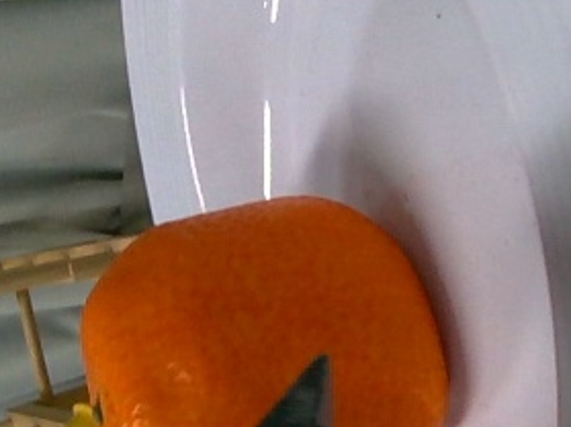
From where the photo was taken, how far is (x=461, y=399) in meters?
0.171

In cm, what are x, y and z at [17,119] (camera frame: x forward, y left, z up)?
(44.9, 13.9, 5.0)

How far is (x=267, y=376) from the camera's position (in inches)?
5.92

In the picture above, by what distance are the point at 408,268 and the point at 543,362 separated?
0.038 metres

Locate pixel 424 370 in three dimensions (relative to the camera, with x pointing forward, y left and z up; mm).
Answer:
(164, -28, -32)

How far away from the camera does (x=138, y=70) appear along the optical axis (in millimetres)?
268

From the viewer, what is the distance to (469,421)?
0.564ft

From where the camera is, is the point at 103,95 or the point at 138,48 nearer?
the point at 138,48

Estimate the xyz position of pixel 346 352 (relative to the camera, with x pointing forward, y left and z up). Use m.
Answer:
(0.155, -0.012, -0.026)

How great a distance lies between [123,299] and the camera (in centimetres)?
16.3

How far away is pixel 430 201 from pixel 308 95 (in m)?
0.052

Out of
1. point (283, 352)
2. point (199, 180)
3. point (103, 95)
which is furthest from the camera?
point (103, 95)

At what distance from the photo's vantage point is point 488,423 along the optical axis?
16.7 cm

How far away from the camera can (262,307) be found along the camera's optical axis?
6.17 inches

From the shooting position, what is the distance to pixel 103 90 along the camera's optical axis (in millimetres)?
456

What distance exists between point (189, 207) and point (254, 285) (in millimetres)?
107

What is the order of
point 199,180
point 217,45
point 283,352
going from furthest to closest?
1. point 199,180
2. point 217,45
3. point 283,352

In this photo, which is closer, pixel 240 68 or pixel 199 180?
pixel 240 68

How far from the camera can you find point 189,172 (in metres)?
0.255

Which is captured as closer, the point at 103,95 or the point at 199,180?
the point at 199,180

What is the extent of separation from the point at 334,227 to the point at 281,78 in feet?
0.195

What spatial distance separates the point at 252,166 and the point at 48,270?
288mm

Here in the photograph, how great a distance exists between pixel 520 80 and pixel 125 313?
0.321 feet
